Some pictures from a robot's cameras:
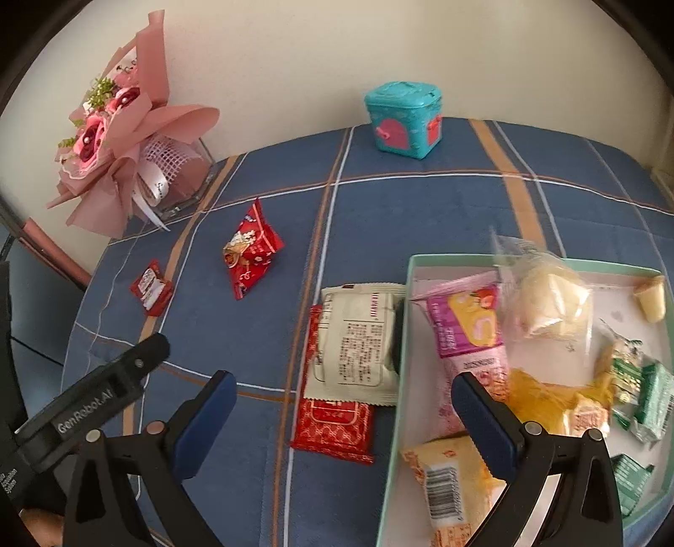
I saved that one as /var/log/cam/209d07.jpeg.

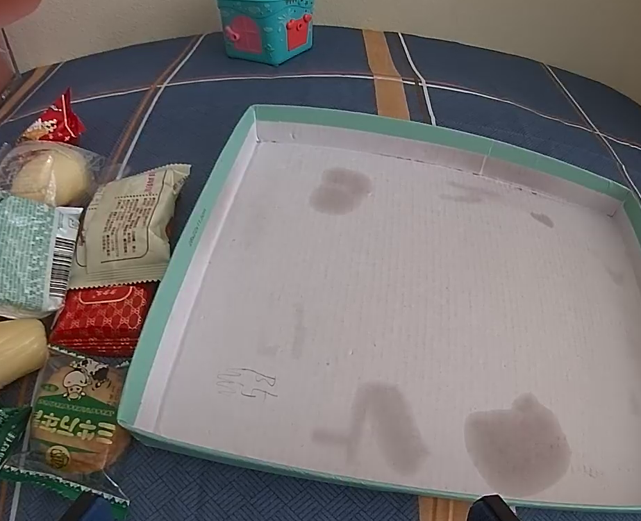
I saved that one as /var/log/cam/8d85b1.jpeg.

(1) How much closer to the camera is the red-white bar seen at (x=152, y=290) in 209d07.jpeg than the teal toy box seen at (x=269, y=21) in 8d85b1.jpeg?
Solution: 10.5 cm
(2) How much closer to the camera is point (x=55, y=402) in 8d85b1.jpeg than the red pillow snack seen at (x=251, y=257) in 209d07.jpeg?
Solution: 6.2 cm
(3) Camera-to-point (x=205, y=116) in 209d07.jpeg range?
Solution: Approx. 22.4 cm
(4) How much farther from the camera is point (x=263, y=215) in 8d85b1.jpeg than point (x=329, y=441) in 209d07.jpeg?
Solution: 10.1 cm
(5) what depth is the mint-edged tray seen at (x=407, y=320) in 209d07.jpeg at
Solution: Approx. 16.3 cm
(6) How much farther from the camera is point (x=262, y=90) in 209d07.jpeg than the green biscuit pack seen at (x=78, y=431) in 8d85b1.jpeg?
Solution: 15.7 cm
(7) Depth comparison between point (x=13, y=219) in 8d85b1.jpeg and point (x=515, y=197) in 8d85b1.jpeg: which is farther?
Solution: Point (x=515, y=197) in 8d85b1.jpeg
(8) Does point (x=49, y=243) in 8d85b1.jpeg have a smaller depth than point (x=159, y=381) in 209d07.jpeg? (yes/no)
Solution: Yes
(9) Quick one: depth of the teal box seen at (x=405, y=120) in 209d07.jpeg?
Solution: Approx. 23.4 cm
